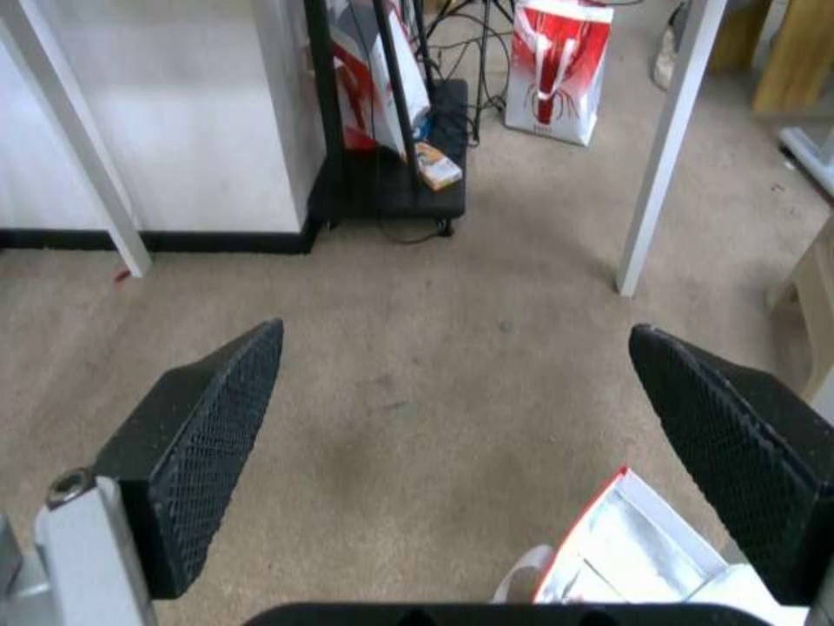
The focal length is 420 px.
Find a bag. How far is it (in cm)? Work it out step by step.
Position in the image: (560, 36)
Endpoints: (510, 61), (601, 75)
Span in pixels = sqrt((601 - 510)^2 + (75 - 61)^2) = 92 px
True span ≈ 28.2 cm
Distance from the camera = focal length * true span / span in pixels = 420 * 28.2 / 92 = 128.7 cm
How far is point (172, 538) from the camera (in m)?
0.069
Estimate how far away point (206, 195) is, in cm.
103.4
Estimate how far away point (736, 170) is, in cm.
128.0
